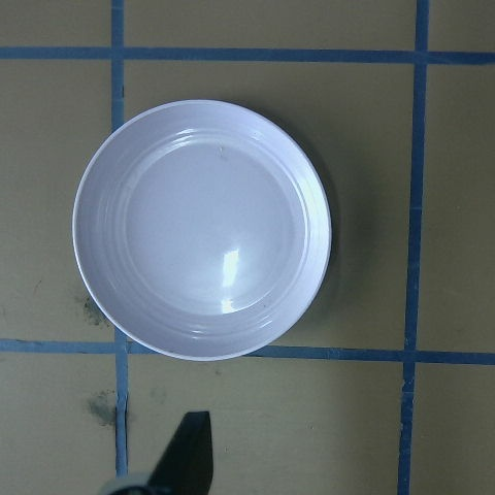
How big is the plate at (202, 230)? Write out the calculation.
True size ≈ 20.1 cm
Edge pixels: (201, 100), (201, 360)
Apparent size = 360 - 100 = 260 px
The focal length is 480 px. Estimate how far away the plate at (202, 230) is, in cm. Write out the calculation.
Distance = focal length · true size / apparent size = 480 · 20.1 / 260 = 37.1 cm
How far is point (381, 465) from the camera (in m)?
0.403
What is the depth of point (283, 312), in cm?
38.1
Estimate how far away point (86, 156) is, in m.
0.390
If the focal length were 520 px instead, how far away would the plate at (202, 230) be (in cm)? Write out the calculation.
Distance = focal length · true size / apparent size = 520 · 20.1 / 260 = 40.2 cm
